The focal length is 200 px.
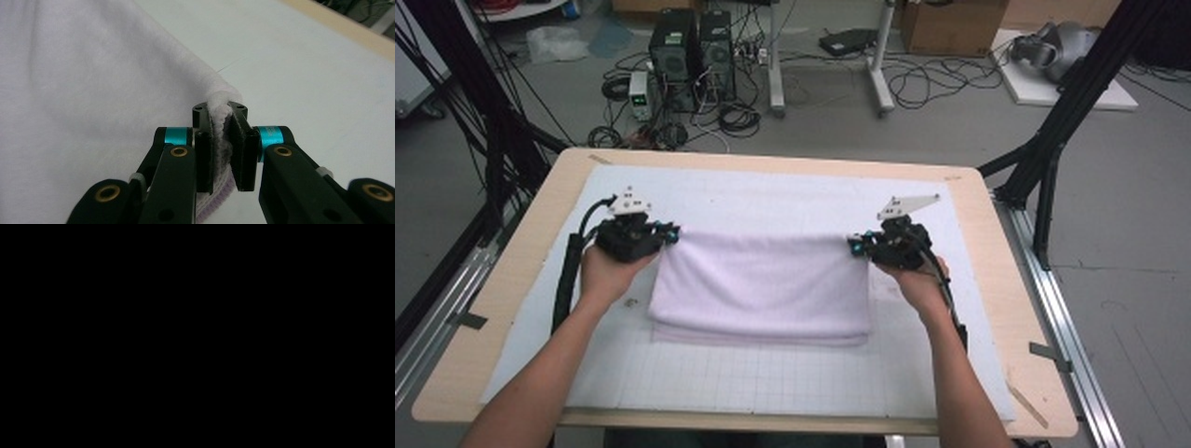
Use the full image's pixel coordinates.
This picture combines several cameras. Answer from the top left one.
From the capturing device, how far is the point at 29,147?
186mm

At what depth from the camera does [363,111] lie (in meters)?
0.207

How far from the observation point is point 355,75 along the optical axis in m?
0.233

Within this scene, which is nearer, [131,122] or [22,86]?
[131,122]

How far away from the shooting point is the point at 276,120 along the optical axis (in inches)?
7.92

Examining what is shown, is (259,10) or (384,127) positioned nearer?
(384,127)

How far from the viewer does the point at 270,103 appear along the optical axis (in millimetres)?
212

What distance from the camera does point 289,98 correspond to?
21.5 cm

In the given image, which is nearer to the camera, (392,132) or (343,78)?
(392,132)

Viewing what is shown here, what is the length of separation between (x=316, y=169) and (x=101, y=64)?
0.756 feet

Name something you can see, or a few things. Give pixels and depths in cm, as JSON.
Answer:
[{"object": "cloth", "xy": [93, 84], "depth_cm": 21.6}]

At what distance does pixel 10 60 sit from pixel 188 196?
0.969 feet

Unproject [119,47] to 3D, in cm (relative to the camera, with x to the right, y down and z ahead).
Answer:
(-8.7, -7.4, 22.8)

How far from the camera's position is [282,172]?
0.061 meters

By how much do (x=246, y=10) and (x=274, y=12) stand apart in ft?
0.137

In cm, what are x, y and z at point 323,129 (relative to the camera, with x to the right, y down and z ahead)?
(12.4, 1.6, 19.6)

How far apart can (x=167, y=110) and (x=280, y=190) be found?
140mm

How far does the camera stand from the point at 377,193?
0.055 m
